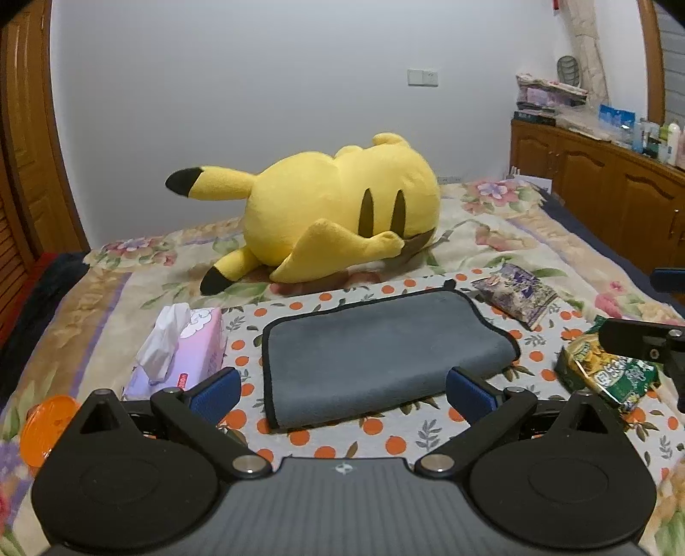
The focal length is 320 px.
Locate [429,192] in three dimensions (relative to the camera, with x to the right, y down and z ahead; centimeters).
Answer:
(15.5, -19.2, 55.6)

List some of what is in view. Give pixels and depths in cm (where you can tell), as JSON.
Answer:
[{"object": "orange-dotted cloth", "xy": [342, 436], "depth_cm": 29.7}, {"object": "big yellow plush toy", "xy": [342, 214], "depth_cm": 54.1}, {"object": "green snack bag", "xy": [607, 372], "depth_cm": 27.0}, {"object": "pink tissue box", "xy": [188, 346], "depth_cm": 33.5}, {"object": "grey towel", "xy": [380, 355], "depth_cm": 37.0}, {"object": "orange lid", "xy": [43, 427]}]

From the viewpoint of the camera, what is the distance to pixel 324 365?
1.184 ft

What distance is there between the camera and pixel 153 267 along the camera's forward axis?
2.160 feet

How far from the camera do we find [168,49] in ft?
3.252

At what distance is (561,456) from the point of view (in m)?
0.053

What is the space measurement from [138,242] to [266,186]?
19.83 inches

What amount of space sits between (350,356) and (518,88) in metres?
1.957

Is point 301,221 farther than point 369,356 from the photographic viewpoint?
Yes

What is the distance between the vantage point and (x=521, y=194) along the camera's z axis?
2.891 ft

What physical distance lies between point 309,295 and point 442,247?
319 millimetres

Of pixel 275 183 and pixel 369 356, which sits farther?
pixel 275 183

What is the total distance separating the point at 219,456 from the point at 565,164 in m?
1.757

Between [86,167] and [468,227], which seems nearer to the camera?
[468,227]

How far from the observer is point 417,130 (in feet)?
4.902

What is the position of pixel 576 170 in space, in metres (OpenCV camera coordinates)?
(1.116, -0.611, 1.153)

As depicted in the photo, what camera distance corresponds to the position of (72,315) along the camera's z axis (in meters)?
0.464

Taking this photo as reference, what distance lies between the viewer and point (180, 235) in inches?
31.66
